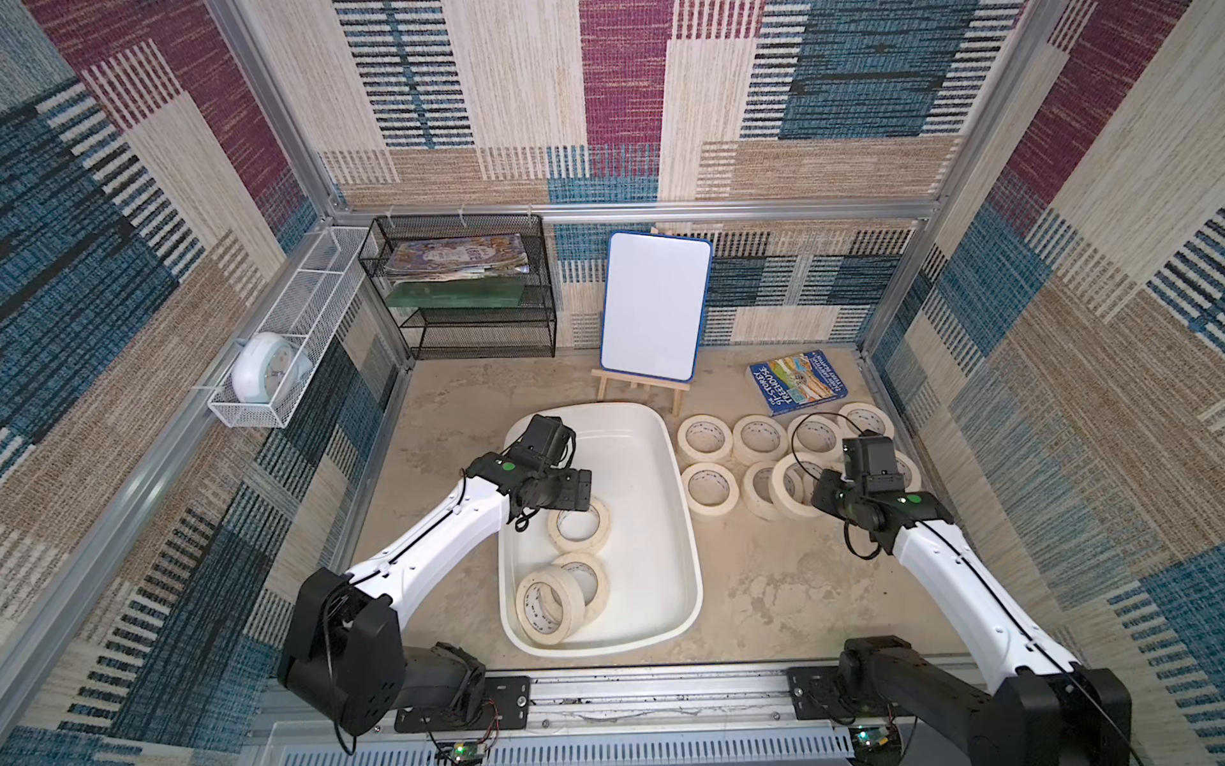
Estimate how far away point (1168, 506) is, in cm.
58.9
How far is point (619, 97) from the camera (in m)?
0.82
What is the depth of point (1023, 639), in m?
0.43
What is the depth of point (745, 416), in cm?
106.8
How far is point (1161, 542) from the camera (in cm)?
59.6
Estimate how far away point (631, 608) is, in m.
0.83
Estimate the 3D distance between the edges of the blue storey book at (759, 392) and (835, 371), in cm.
20.1
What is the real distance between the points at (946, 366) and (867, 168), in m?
0.43
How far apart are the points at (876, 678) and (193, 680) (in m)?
0.90
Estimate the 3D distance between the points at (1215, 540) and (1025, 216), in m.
0.51
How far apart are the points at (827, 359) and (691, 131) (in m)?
0.63
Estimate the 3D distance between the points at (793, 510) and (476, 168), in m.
0.84
